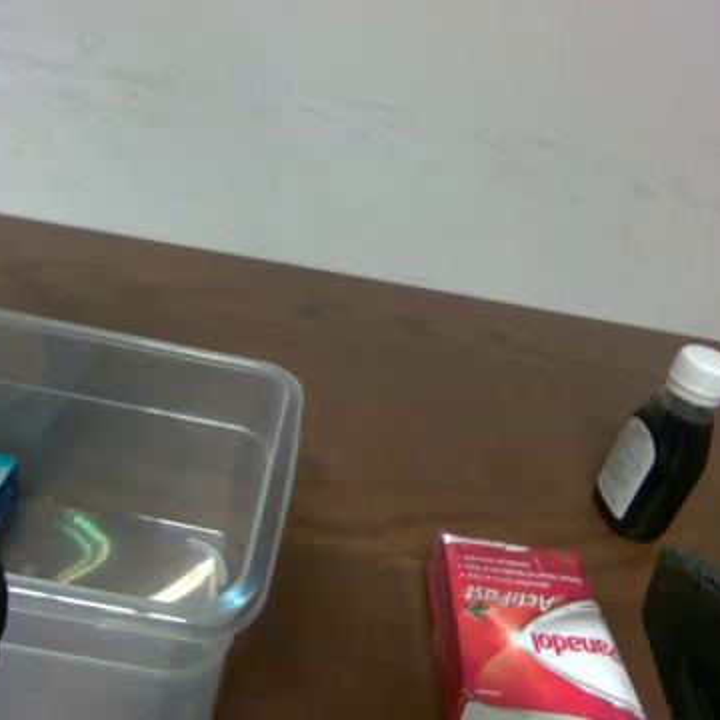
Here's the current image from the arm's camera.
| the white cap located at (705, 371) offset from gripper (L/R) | 19.1 cm right |
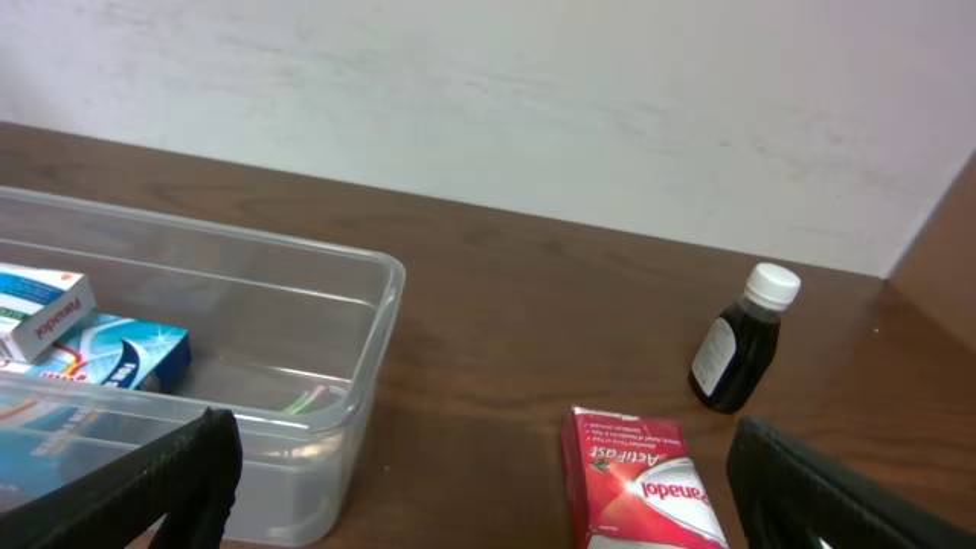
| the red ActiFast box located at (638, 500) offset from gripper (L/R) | 7.8 cm right |
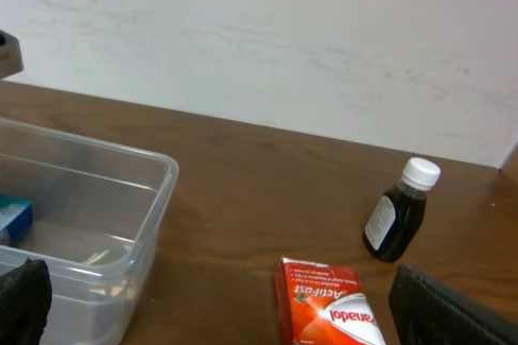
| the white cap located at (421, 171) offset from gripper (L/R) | 19.1 cm right |
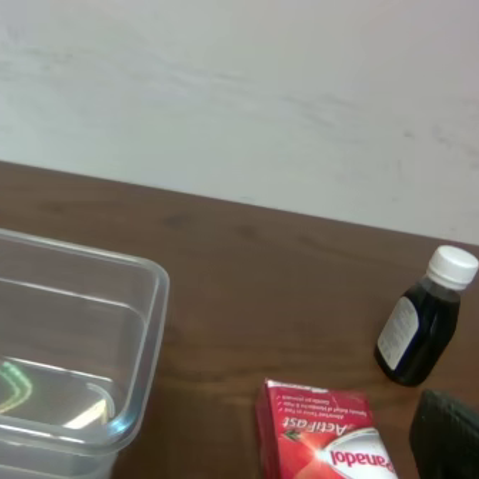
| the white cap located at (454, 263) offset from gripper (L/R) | 19.1 cm right |
